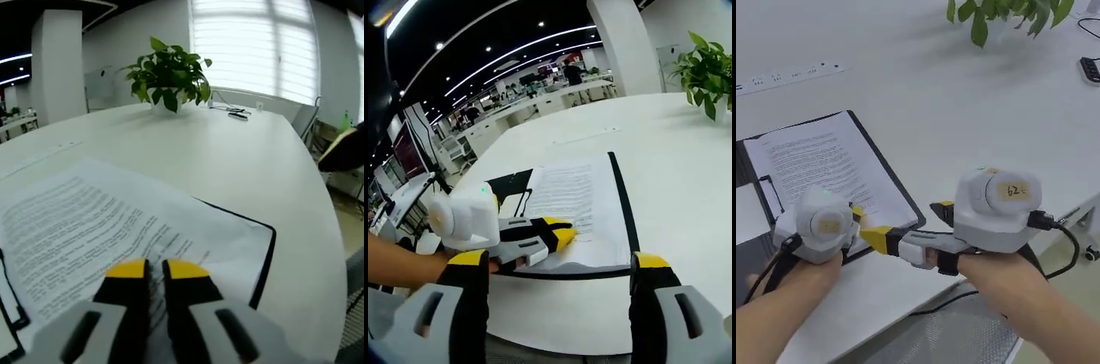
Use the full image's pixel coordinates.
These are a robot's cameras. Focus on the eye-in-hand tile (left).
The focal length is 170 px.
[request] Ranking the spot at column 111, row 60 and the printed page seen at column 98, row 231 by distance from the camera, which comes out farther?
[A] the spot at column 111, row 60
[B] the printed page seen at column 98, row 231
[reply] A
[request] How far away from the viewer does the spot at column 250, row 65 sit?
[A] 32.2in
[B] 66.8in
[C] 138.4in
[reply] B
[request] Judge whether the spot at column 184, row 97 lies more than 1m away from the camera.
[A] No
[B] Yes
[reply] A
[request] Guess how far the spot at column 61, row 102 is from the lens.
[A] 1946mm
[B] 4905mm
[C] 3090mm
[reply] A
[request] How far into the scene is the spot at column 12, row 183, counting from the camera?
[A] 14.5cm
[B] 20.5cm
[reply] B
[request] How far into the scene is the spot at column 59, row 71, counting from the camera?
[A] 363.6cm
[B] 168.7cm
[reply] B
